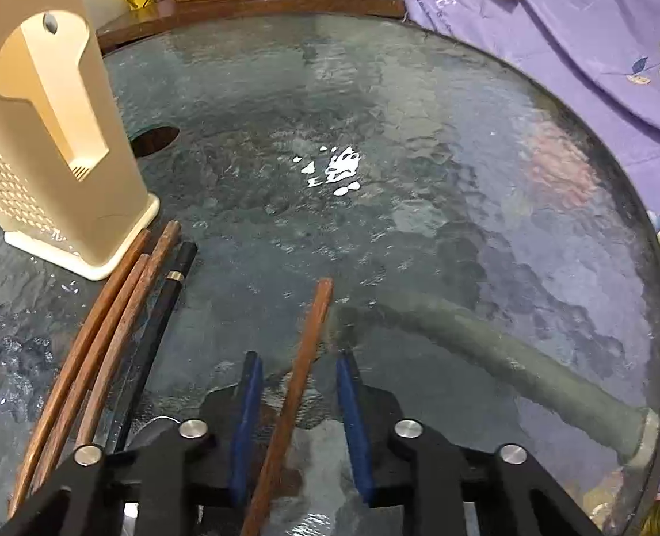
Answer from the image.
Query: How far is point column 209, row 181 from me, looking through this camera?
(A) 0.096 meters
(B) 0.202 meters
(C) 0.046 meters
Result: (B) 0.202 meters
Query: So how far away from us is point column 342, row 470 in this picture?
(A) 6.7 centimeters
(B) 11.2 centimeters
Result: (B) 11.2 centimeters
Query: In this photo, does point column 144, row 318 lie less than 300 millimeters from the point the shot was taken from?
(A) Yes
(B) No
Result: (A) Yes
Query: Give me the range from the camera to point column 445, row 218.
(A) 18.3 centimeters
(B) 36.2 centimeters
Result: (A) 18.3 centimeters
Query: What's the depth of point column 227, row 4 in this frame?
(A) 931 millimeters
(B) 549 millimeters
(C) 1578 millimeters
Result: (B) 549 millimeters
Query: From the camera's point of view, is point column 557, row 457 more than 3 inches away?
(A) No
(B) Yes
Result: (B) Yes
